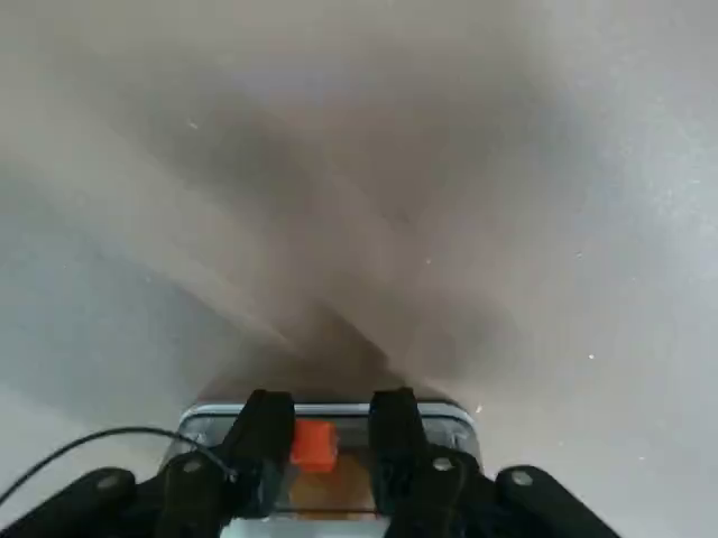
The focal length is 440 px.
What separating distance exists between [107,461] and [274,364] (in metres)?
0.127

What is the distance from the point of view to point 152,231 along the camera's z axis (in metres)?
0.142

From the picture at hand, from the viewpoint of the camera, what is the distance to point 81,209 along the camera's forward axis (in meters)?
0.138

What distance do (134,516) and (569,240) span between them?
137 mm

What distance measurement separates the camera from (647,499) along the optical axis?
223 millimetres

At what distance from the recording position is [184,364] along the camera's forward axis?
0.180 meters

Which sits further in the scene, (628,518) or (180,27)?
(628,518)

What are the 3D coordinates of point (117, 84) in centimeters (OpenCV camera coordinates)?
(-6.6, -5.1, 11.6)

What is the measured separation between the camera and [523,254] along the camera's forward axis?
0.141 metres

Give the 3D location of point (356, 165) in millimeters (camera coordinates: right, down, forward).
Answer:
(-2, -31, 126)

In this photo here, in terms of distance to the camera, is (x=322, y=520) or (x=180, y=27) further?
(x=322, y=520)

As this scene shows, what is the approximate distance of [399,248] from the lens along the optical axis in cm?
14.2

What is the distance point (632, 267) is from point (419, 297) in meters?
0.071

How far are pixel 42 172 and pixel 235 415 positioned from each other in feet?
0.374

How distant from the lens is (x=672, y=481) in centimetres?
21.3

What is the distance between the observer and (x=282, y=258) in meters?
0.146

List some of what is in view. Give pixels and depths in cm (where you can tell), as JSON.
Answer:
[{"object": "clear-fronted drawer", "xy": [337, 470]}, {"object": "small orange knob", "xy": [313, 443], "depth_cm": 15.6}]

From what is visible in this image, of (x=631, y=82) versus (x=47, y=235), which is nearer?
(x=631, y=82)
